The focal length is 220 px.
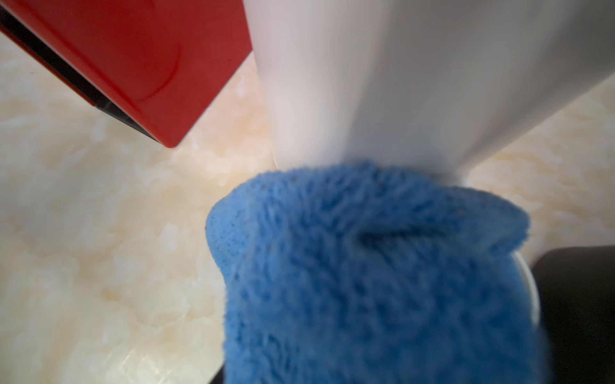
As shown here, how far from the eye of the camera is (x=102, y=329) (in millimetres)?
145

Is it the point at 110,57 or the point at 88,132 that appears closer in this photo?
the point at 110,57

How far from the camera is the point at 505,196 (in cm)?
17.2

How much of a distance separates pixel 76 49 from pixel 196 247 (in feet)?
0.415

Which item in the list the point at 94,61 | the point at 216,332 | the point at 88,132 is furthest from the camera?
the point at 88,132

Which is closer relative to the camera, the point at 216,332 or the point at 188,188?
the point at 216,332

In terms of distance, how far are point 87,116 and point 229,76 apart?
140mm

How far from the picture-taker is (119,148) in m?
0.194

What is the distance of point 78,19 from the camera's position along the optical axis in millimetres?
105

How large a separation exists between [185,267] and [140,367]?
2.32 inches

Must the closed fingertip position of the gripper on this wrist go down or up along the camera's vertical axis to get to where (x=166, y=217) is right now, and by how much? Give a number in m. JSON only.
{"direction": "up", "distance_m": 0.026}

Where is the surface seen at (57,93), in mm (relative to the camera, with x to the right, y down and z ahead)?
(-248, -85, 218)

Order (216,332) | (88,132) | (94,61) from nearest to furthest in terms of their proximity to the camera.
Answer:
(94,61), (216,332), (88,132)

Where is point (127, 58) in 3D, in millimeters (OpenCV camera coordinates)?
(-105, -71, 130)

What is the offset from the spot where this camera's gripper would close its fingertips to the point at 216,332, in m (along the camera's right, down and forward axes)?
(-0.057, 0.042, 0.048)

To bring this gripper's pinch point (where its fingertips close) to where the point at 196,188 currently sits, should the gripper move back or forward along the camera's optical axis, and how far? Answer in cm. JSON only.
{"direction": "forward", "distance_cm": 8.4}

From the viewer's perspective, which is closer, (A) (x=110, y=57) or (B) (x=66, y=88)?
(A) (x=110, y=57)

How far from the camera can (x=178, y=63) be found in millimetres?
160

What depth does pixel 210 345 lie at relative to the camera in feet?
0.462

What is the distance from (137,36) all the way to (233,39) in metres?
0.088

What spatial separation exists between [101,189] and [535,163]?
0.368 meters

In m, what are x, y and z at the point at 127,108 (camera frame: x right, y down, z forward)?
(-0.115, -0.047, 0.143)

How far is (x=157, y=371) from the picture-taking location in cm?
13.7

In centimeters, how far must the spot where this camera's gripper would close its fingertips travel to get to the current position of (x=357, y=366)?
5.2

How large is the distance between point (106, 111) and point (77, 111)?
34 millimetres

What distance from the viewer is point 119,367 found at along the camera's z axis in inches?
5.43

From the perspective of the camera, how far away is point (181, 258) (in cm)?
16.0
